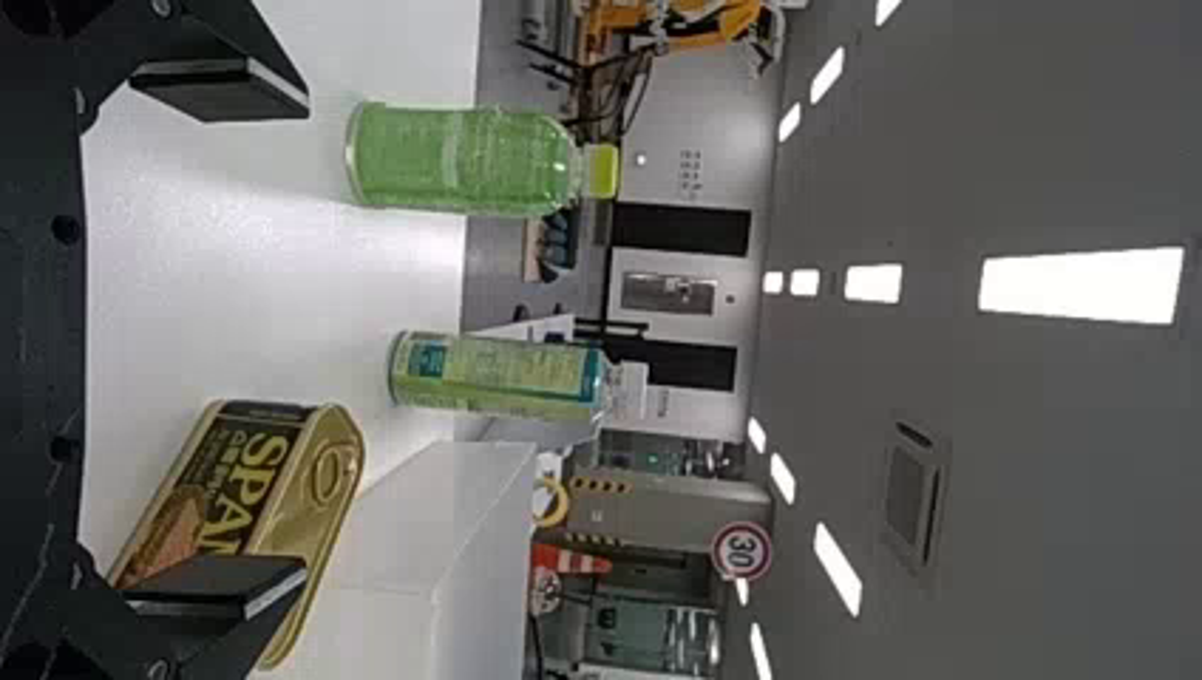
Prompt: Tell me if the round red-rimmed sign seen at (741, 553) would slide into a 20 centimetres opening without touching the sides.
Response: No

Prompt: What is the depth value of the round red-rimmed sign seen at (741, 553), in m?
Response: 4.703 metres

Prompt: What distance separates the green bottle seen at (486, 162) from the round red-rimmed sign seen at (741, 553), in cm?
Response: 483.7 centimetres

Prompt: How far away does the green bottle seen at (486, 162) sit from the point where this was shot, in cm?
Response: 34.4 centimetres

